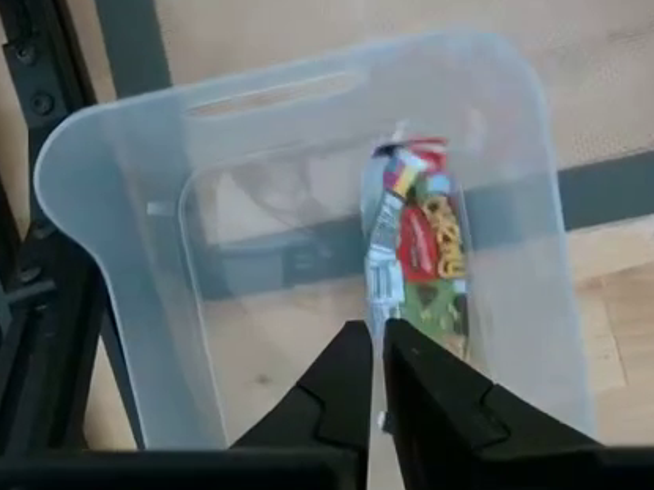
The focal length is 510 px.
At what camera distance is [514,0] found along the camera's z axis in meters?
0.21

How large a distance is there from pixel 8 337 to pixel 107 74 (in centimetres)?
12.9

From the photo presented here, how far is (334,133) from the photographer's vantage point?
0.22 metres

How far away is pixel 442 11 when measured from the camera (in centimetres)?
21.3

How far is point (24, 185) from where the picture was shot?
0.766ft

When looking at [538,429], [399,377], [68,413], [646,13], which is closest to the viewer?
[538,429]

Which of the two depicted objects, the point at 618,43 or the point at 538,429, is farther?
the point at 618,43

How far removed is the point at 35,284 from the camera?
166mm

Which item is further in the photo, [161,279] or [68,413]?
[161,279]

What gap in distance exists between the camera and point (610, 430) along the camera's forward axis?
226mm

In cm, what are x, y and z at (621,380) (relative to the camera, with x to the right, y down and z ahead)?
(12.9, 6.0, 22.3)

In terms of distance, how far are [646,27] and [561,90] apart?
40mm

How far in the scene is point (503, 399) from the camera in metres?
0.07

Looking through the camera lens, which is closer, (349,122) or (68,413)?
(68,413)

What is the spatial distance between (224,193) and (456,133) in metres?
0.10

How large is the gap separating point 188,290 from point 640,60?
217 millimetres

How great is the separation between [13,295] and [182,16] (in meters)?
0.14

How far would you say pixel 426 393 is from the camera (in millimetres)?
75

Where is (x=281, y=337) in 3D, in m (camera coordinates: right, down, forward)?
(-0.021, 0.043, 0.237)

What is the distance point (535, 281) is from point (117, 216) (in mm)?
174

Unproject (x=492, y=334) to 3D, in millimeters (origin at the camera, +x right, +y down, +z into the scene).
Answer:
(73, 40, 226)

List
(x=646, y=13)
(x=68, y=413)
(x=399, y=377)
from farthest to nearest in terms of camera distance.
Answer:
1. (x=646, y=13)
2. (x=68, y=413)
3. (x=399, y=377)

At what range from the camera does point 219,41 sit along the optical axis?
0.23 metres
